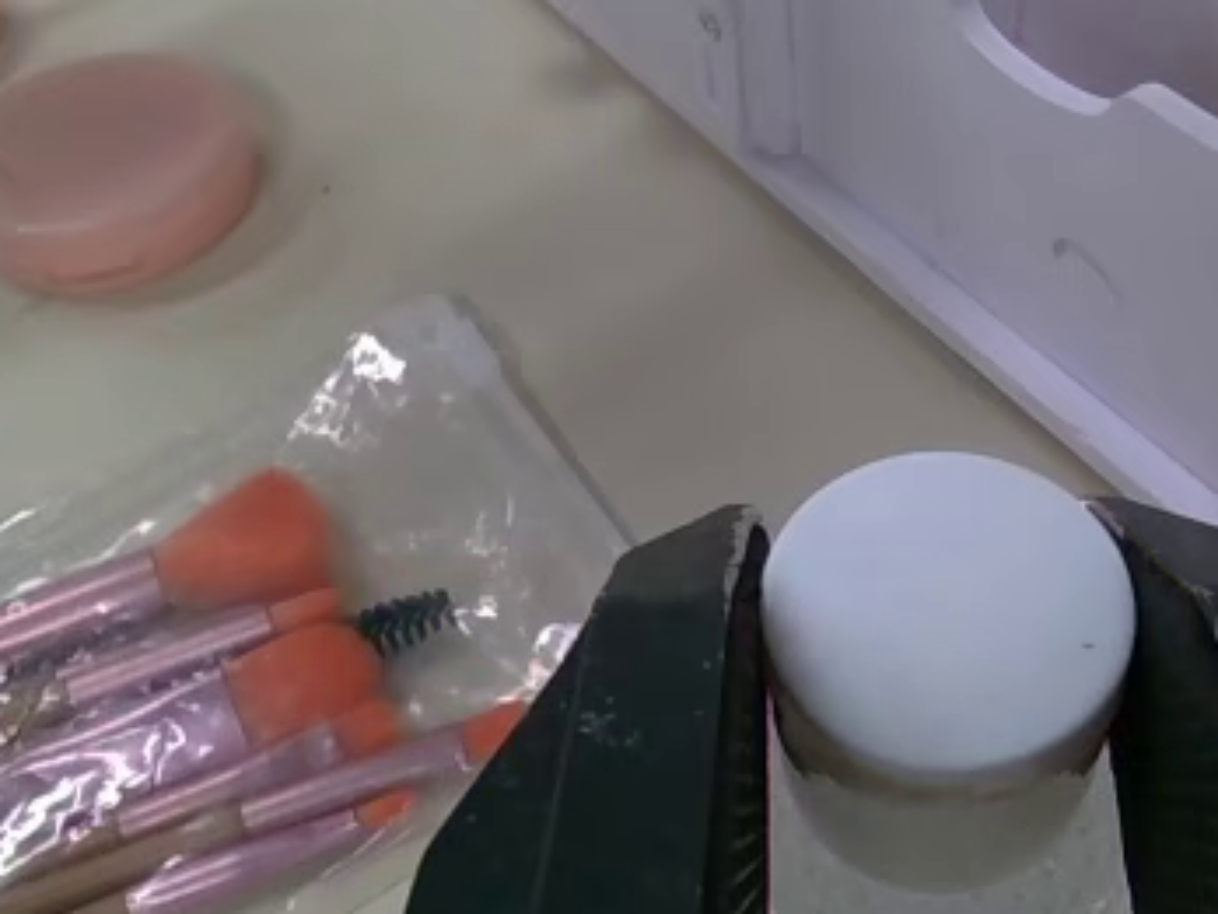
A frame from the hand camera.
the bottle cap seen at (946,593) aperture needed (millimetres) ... 21
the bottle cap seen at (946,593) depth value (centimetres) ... 8.6
